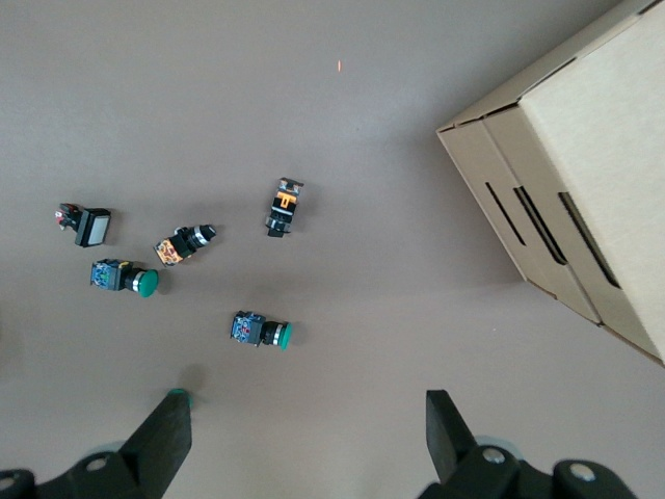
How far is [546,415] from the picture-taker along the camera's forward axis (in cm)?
59.7

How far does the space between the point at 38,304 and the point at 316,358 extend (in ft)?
1.330

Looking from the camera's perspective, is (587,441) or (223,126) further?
(587,441)

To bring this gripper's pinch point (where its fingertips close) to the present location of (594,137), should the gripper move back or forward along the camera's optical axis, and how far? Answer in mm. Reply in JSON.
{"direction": "forward", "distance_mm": 109}

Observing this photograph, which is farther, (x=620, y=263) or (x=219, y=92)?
(x=219, y=92)

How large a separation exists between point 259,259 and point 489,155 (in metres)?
0.320

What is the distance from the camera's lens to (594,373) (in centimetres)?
58.2

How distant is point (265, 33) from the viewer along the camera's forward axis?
492 millimetres

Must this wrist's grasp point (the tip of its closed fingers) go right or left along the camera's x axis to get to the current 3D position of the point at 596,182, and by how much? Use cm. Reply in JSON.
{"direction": "right", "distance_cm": 19.4}

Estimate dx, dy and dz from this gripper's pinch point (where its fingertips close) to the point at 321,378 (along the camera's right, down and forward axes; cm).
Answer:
(-0.9, 12.8, 42.5)

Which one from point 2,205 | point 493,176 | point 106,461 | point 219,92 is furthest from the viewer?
point 2,205

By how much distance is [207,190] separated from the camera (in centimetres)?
53.4

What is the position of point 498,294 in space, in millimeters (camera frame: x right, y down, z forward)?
(227, 61, 559)

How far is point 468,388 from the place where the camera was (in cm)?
59.0

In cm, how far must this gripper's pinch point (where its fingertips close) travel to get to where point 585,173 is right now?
24.5

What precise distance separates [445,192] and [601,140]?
26.0 cm

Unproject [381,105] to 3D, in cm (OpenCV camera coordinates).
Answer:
(5.9, -18.4, 50.8)

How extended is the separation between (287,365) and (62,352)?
0.332m

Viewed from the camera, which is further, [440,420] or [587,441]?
[587,441]

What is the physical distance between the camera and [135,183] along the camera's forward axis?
53.3 cm

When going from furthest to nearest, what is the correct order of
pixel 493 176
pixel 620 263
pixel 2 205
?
1. pixel 2 205
2. pixel 493 176
3. pixel 620 263

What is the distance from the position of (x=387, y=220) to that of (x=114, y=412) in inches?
19.65

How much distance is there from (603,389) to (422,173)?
1.378 ft

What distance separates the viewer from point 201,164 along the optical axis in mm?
527

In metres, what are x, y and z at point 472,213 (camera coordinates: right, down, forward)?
(0.183, -0.050, 0.535)

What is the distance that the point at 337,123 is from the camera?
51.3 centimetres

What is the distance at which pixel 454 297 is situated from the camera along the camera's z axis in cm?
56.0
